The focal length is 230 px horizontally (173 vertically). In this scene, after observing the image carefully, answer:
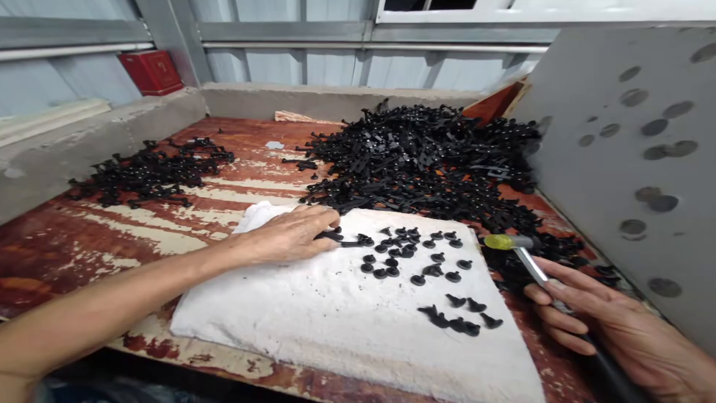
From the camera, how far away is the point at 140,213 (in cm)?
32.9

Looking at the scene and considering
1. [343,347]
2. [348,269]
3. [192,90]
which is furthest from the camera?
[192,90]

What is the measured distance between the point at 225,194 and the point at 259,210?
11.3 centimetres

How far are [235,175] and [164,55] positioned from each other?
584mm

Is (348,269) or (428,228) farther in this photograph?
(428,228)

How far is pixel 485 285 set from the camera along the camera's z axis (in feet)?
1.013

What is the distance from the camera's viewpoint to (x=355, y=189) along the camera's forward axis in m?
0.421

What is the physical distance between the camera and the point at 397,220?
379 millimetres

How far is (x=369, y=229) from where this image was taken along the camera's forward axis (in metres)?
0.352

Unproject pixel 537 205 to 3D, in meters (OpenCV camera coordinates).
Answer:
(0.317, 0.010, 0.506)

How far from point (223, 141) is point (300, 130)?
234 millimetres

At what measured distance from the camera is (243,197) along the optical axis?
401 mm

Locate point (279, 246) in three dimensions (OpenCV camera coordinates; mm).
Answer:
(-78, 60, 217)

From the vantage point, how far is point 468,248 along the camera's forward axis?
35.2 cm

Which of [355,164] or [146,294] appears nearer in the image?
[146,294]

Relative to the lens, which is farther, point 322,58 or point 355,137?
point 322,58

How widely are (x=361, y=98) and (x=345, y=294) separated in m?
0.711

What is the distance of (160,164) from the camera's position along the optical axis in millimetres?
405

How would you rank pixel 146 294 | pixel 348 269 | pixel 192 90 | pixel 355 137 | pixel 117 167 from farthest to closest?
pixel 192 90 → pixel 355 137 → pixel 117 167 → pixel 348 269 → pixel 146 294

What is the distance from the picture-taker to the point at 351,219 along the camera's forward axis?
0.369 metres

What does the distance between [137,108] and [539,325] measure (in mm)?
925

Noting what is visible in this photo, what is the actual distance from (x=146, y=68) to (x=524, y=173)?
98.9 centimetres

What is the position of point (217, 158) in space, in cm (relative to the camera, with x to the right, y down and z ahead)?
(-33.3, -13.8, 48.8)
